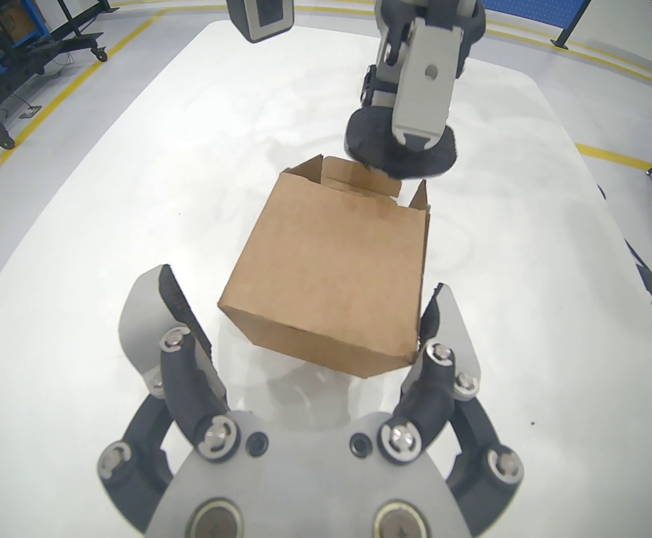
What depth does the camera see the surface at [456, 142] at?
Answer:
28.8 cm.
From this vantage point, how far off is the surface at [375, 226]?
Answer:
11.6 cm.
In this picture, how far from the camera is the surface at [249, 340]?
Answer:
15.7 cm.
